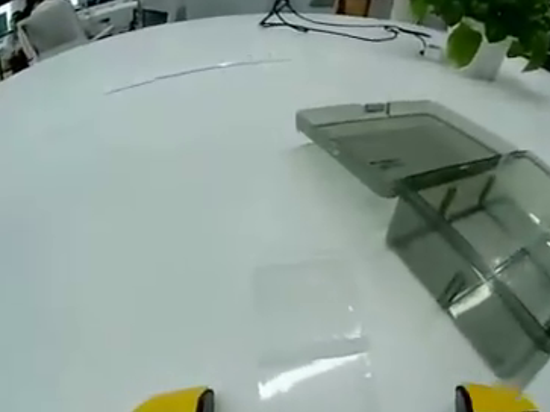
> What is the Euclidean distance between the open box near (x=514, y=320) and the bench near (x=68, y=191)?
A: 0.312 m
B: 0.512 m
A
> What is the Euclidean distance between pixel (x=182, y=382) and pixel (x=99, y=355)?
A: 0.023 m
B: 0.049 m
C: 0.011 m
D: 0.005 m
B
> What is the Euclidean distance between pixel (x=196, y=324) and pixel (x=85, y=394)?
A: 0.116 m
B: 0.071 m
B
> What is the Euclidean distance between pixel (x=382, y=193) and pixel (x=102, y=56)?
A: 1.299 m
B: 0.718 m
B
> Determine whether the open box near (x=514, y=320) or the bench near (x=68, y=191) is closer to the camera.
A: the bench
B: the open box
B
> Identify whichever of pixel (x=102, y=56) and pixel (x=196, y=324) lies farther from the camera.
A: pixel (x=196, y=324)
B: pixel (x=102, y=56)
B
> Given pixel (x=382, y=193) and pixel (x=85, y=394), return the one farther from the camera.
A: pixel (x=85, y=394)
B: pixel (x=382, y=193)
B
> closest to cam between pixel (x=99, y=355) and pixel (x=535, y=227)?
A: pixel (x=99, y=355)
B: pixel (x=535, y=227)
A
